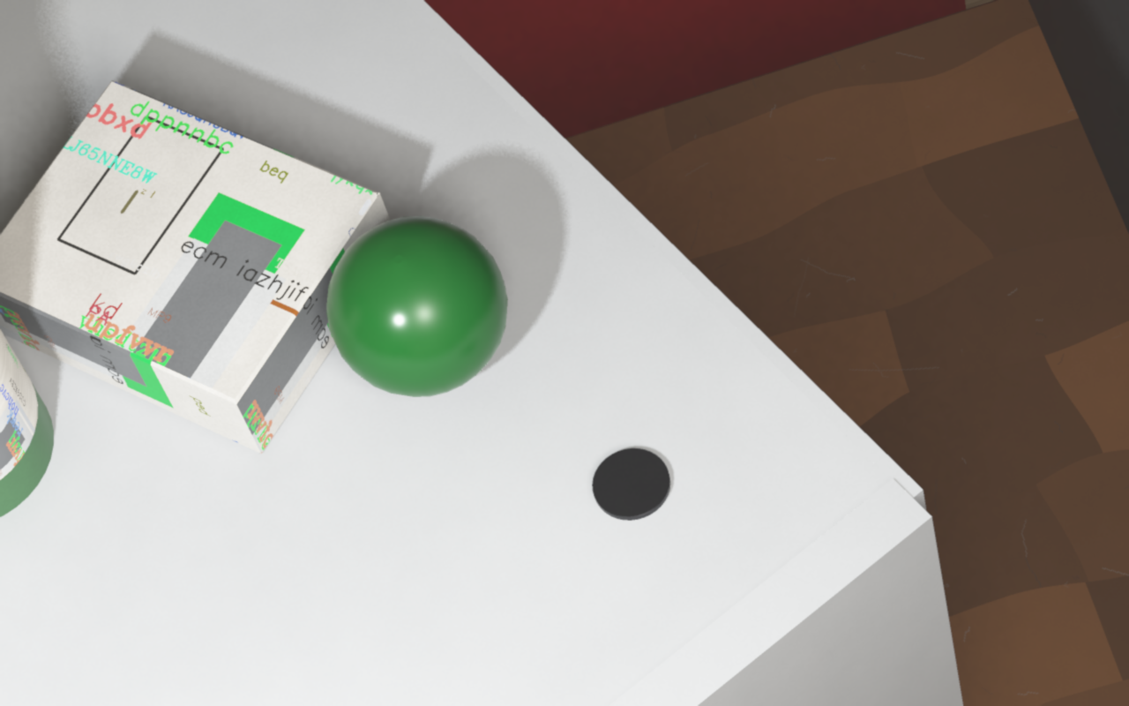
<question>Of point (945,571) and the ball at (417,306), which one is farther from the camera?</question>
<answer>That's point (945,571).</answer>
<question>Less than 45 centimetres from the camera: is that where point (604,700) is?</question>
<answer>no</answer>
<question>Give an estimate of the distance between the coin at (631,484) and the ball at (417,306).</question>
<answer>Looks like 7.1 centimetres.</answer>
